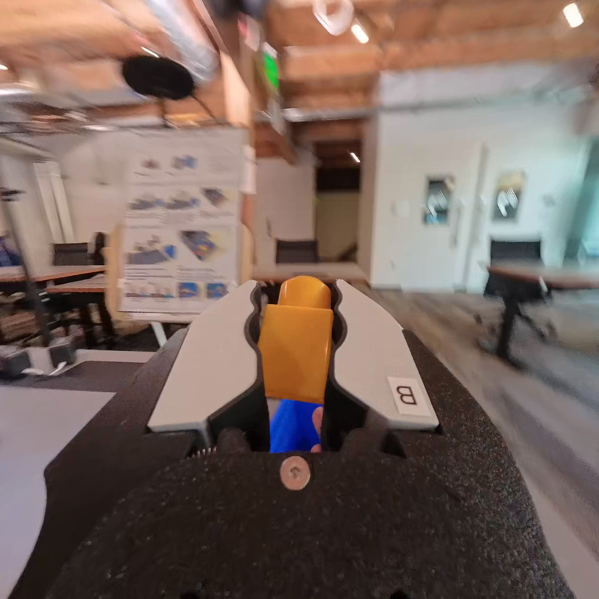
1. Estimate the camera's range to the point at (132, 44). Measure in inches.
Approximately 125.7 inches.
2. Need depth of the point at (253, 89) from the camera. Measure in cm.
279.6 centimeters.
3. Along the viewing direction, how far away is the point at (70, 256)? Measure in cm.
Somewhere near 281.1 centimeters.
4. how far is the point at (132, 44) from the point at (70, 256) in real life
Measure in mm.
My estimate is 2816 millimeters.
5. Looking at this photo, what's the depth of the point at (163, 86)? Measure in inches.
Looks like 56.8 inches.
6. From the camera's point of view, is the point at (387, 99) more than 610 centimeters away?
no
